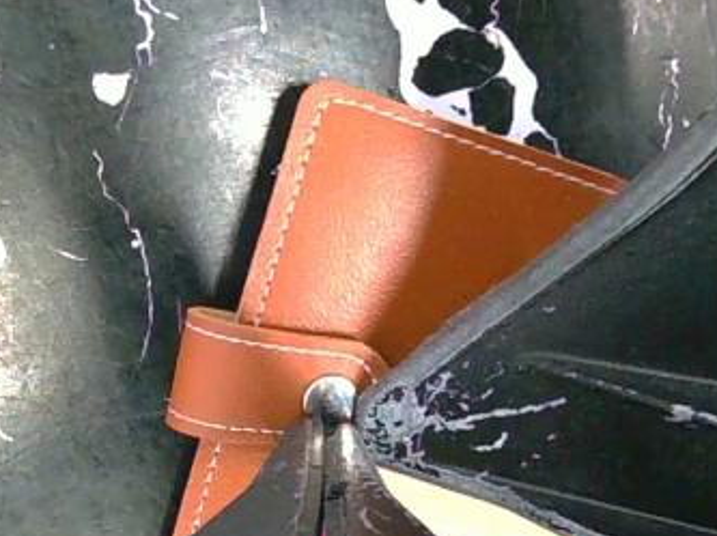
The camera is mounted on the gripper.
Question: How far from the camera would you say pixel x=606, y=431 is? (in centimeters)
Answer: 11.5 centimeters

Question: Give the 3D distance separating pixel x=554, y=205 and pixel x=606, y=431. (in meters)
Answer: 0.047 meters

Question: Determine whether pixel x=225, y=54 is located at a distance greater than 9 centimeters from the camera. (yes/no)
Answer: yes

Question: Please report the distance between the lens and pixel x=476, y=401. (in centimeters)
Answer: 12.6 centimeters

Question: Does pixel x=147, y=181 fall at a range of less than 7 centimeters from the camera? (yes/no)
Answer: no

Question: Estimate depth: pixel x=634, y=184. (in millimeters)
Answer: 102 millimeters

